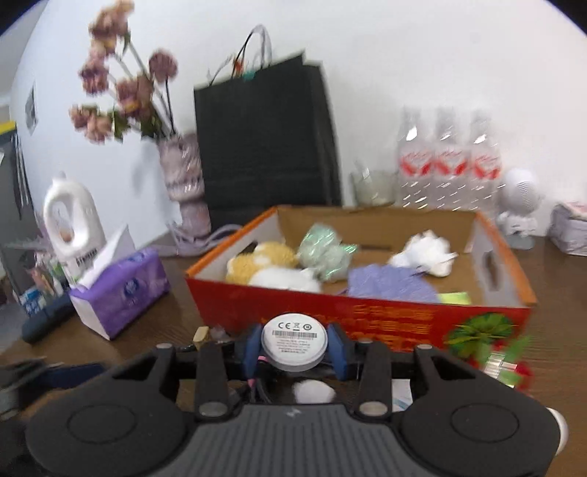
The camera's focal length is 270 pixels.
* **more distant: the spot at x=425, y=241 or the spot at x=435, y=201:** The spot at x=435, y=201
* **greater camera distance (the spot at x=199, y=211, the spot at x=253, y=117):** The spot at x=199, y=211
* **distance from camera to the spot at x=471, y=107:** 0.342 metres
* **the spot at x=360, y=225 z-depth:** 0.403 metres
* **the spot at x=150, y=192 z distance from camera:** 0.778 metres
* **point-to-point distance the spot at x=150, y=192–the spot at x=435, y=201:** 0.809 metres
